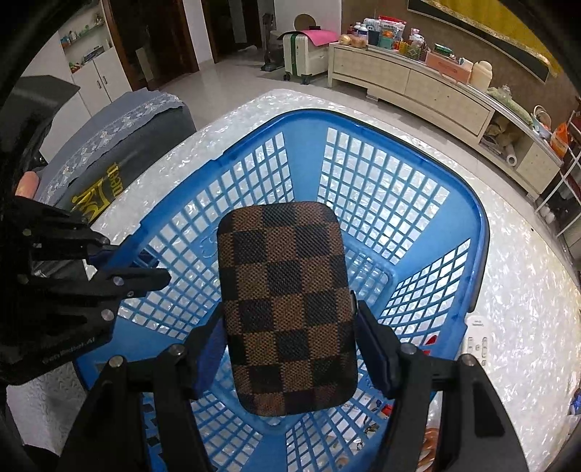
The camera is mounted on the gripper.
The span of the brown-and-black checkered case @ <286, 309> from edge to edge is 6.1 cm.
Measured in 3D, the distance from the long sideboard @ <435, 91> to the brown-and-black checkered case @ <286, 309> is 151.1 cm.
The camera depth at the blue plastic basket @ <479, 236> is 10.2 cm.
In this photo, of the long sideboard @ <435, 91> and the brown-and-black checkered case @ <286, 309>, the one closer to the camera is the brown-and-black checkered case.
